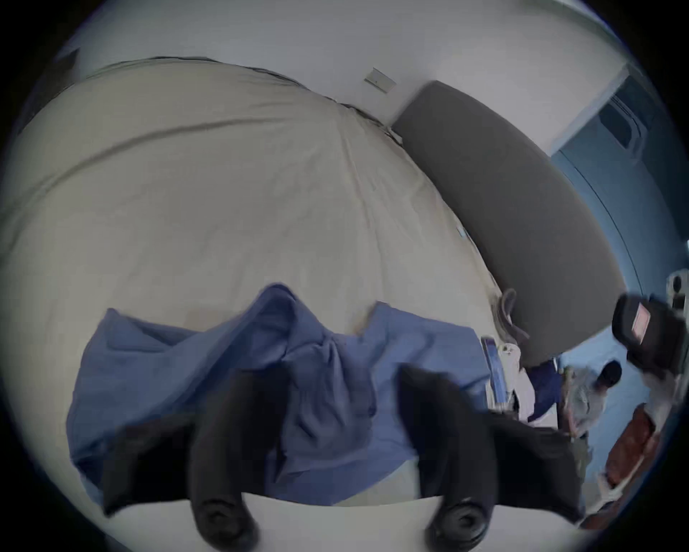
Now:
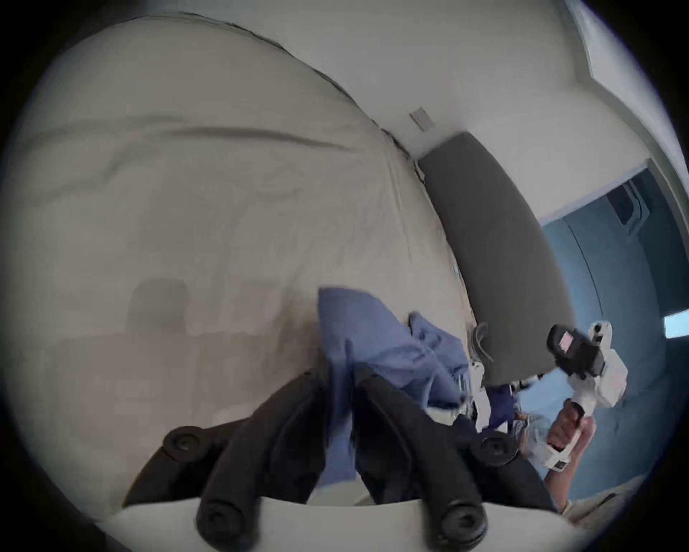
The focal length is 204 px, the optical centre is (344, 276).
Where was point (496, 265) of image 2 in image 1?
[508, 215]
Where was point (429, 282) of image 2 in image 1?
[415, 252]
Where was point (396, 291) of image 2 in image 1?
[330, 278]
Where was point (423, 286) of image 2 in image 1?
[402, 260]
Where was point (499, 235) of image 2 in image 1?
[502, 179]
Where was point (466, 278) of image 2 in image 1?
[477, 240]
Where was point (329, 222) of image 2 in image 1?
[186, 203]
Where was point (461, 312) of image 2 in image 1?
[477, 284]
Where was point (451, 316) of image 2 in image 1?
[458, 293]
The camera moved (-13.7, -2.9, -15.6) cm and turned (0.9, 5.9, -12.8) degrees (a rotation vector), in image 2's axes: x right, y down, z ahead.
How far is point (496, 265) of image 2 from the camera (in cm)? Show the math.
Same point in image 1: (508, 215)
Lens distortion: too large to triangulate
Depth by eye ~ 80.2 cm
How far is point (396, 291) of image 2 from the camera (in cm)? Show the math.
Same point in image 1: (330, 278)
Lens distortion: small
Without the rotation = (330, 278) rotated by (-0.9, -5.9, 12.8) degrees = (308, 276)
Parallax in x = 308 - 396 = -88 px
Pixels from centre = 308 - 344 = -36 px
Depth = (focal length * move right - pixels from centre * move ahead) / parallax = (204 * (-13.7) - (-36) * (-15.6)) / (-88) = (-2794.8 - 561.6) / (-88) = -3356.4 / (-88) = 38.1 cm
